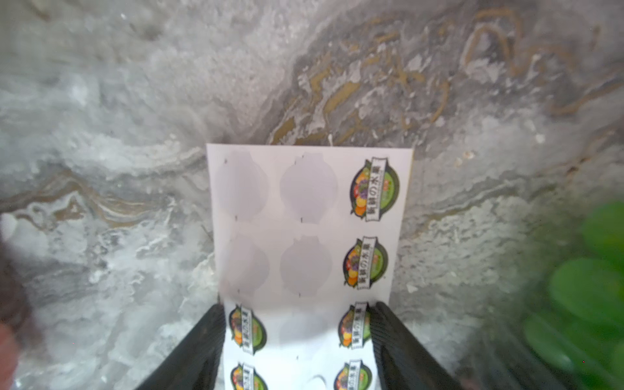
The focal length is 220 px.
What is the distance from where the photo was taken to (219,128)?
79mm

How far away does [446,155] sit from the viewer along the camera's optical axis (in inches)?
3.13

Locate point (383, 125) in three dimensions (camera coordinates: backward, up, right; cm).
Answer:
(-7.8, 2.2, 3.0)

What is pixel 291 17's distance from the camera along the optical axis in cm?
7.0

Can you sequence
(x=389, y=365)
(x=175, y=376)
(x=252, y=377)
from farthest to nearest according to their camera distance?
1. (x=252, y=377)
2. (x=389, y=365)
3. (x=175, y=376)

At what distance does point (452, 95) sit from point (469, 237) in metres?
0.052

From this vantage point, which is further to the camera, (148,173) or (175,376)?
(148,173)

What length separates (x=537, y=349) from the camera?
0.093m

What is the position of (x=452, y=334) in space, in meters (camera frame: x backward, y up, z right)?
(-0.098, -0.060, 0.069)

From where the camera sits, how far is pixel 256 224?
86 mm

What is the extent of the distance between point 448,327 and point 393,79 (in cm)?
10.1

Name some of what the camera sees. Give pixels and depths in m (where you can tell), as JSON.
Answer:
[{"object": "table", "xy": [101, 134], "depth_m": 0.080}, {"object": "grape box", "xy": [591, 287]}, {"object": "sticker sheet", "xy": [304, 219], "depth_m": 0.086}]

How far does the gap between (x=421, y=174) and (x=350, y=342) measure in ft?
0.245

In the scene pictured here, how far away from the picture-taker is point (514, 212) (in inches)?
3.31

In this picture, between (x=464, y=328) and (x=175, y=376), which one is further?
(x=464, y=328)

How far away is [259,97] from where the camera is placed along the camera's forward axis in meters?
0.076

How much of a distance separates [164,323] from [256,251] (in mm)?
55

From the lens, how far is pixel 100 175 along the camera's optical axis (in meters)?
0.083
